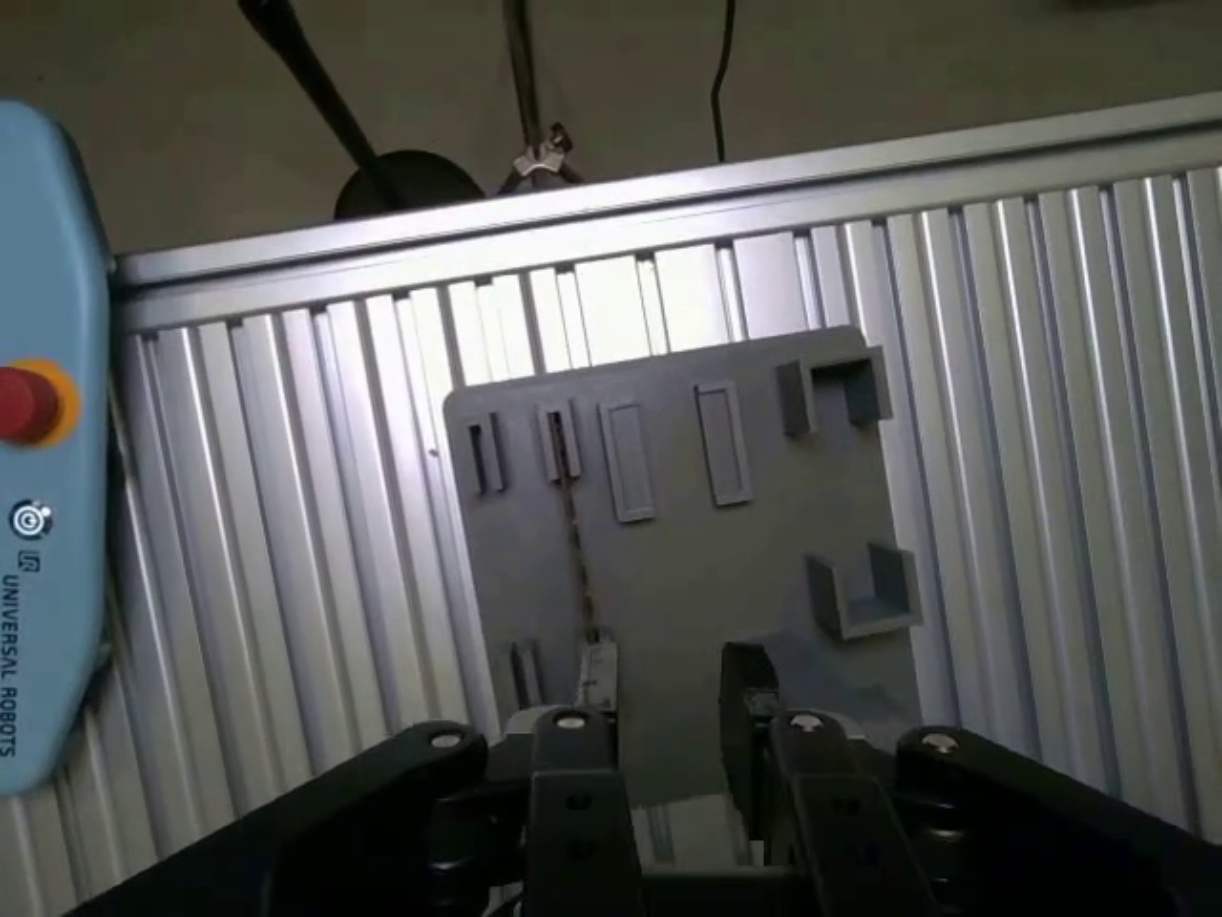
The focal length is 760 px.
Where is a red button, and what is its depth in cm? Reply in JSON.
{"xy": [27, 396], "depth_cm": 29.5}
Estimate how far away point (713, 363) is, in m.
0.36
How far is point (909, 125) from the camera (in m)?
1.14
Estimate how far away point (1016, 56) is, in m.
1.15
